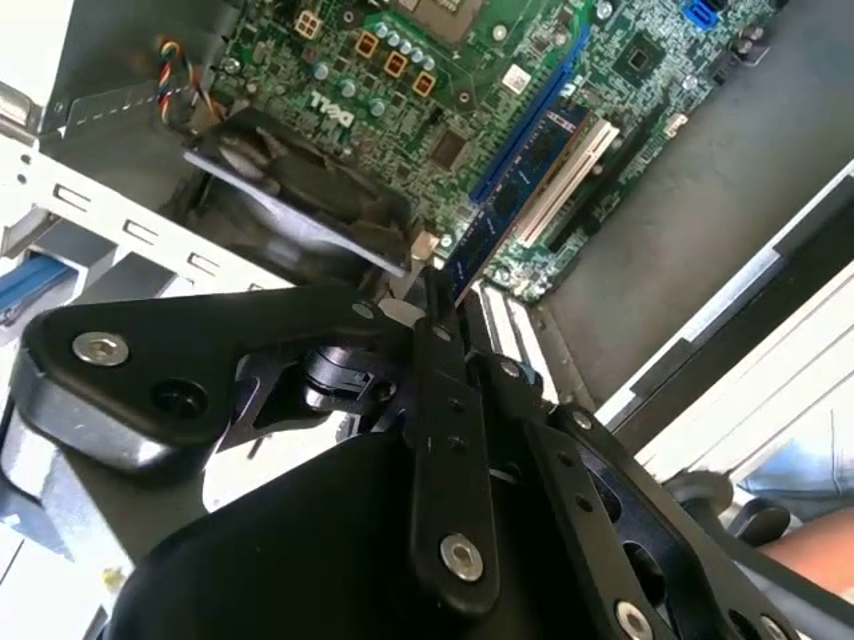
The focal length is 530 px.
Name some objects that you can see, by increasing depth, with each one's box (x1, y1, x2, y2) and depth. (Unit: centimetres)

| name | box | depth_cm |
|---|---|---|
| black cooling fan | [185, 108, 412, 284] | 19.5 |
| green computer motherboard | [212, 0, 774, 301] | 30.3 |

